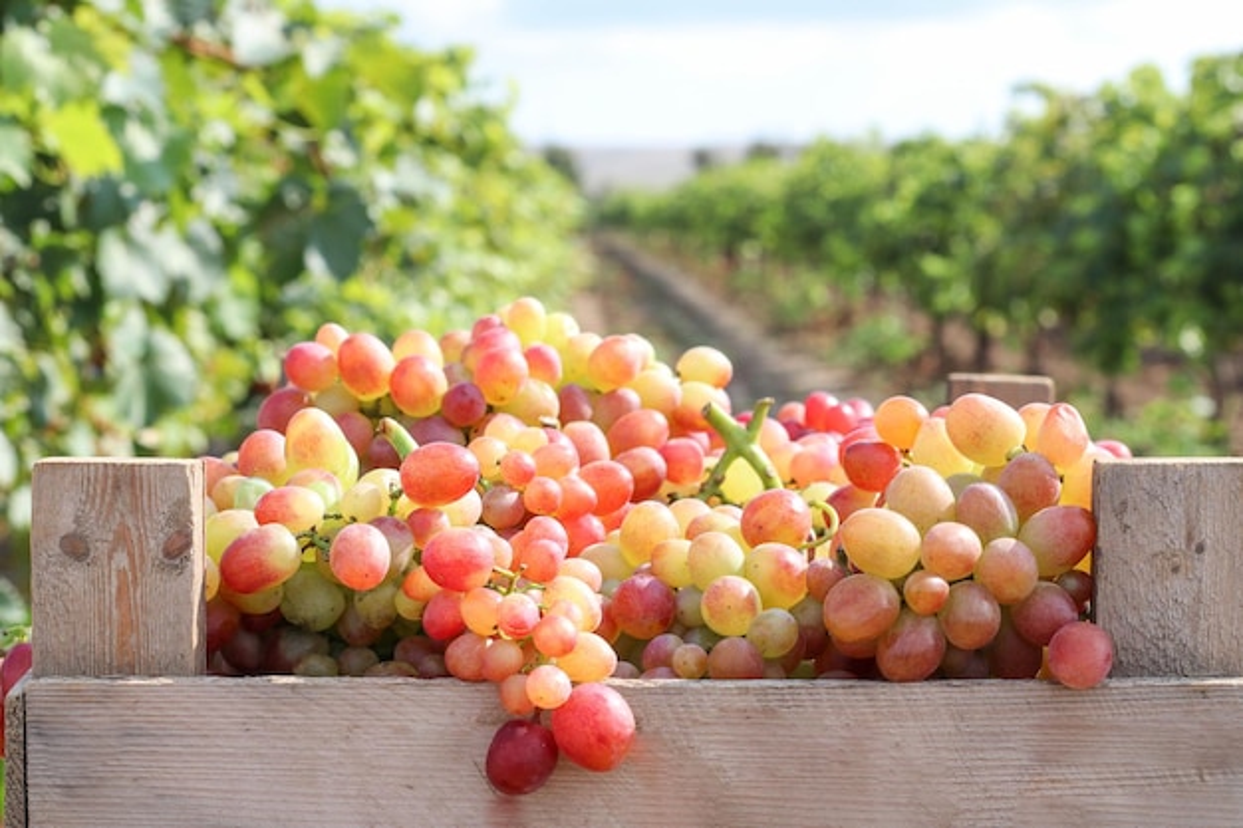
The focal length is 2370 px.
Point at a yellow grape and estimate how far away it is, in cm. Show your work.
Location: (880, 543)
Edges: (842, 523), (918, 560)
Size in pixels = √((918 - 842)² + (560 - 523)²) = 85 px
Physical size ≈ 2.6 cm
Distance from the camera = focal length · physical size / size in pixels = 2370 · 2.6 / 85 = 72.5 cm
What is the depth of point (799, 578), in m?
0.74
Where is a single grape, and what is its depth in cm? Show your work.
Location: (521, 757)
Edges: (501, 791), (541, 725)
Size in pixels = √((541 - 501)² + (791 - 725)²) = 77 px
Physical size ≈ 2.2 cm
Distance from the camera = focal length · physical size / size in pixels = 2370 · 2.2 / 77 = 67.7 cm
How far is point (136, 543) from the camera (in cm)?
71.2
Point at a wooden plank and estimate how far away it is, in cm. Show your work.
Location: (118, 566)
Edges: (116, 459), (118, 674)
Size in pixels = √((118 - 116)² + (674 - 459)²) = 215 px
Physical size ≈ 6.5 cm
Distance from the camera = focal length · physical size / size in pixels = 2370 · 6.5 / 215 = 71.7 cm
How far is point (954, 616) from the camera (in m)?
0.72
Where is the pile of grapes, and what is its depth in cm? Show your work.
Location: (636, 529)
Edges: (207, 521), (1089, 545)
Size in pixels = √((1089 - 207)² + (545 - 521)²) = 882 px
Physical size ≈ 28.1 cm
Distance from the camera = focal length · physical size / size in pixels = 2370 · 28.1 / 882 = 75.5 cm
